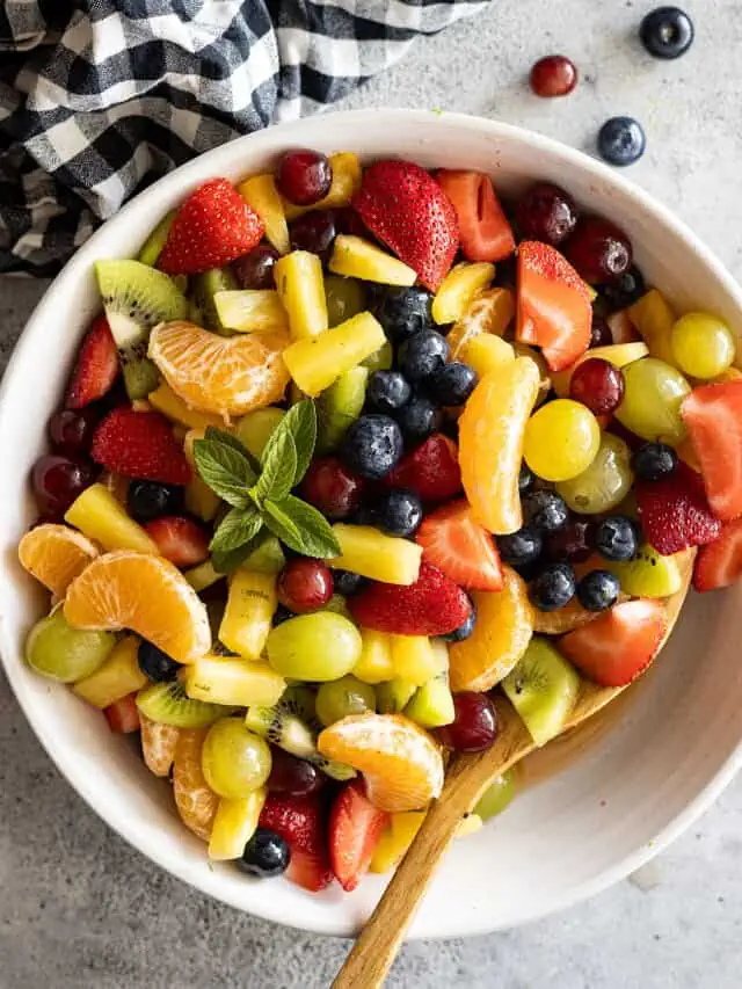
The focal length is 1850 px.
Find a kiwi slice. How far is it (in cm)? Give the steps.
Pixel: (137, 315)
Opposite edges: (133, 261), (143, 398)
Span in pixels = sqrt((143 - 133)^2 + (398 - 261)^2) = 137 px
True span: about 4.1 cm
Depth = focal length * true span / span in pixels = 1850 * 4.1 / 137 = 55.4 cm
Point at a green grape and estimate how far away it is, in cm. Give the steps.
Pixel: (314, 647)
Opposite edges: (267, 651), (361, 642)
Span in pixels = sqrt((361 - 267)^2 + (651 - 642)^2) = 94 px
True span: about 2.7 cm
Depth = focal length * true span / span in pixels = 1850 * 2.7 / 94 = 53.1 cm
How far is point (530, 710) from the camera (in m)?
0.571
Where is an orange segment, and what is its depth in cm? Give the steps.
Pixel: (140, 603)
Opposite edges: (77, 577), (210, 631)
Span in pixels = sqrt((210 - 77)^2 + (631 - 577)^2) = 144 px
True span: about 4.2 cm
Depth = focal length * true span / span in pixels = 1850 * 4.2 / 144 = 54.0 cm
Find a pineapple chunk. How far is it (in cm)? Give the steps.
Pixel: (333, 353)
Opposite edges: (291, 376), (380, 325)
Span in pixels = sqrt((380 - 291)^2 + (376 - 325)^2) = 103 px
True span: about 3.0 cm
Depth = focal length * true span / span in pixels = 1850 * 3.0 / 103 = 53.9 cm
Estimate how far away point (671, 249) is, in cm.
56.6
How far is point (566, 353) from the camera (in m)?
0.558
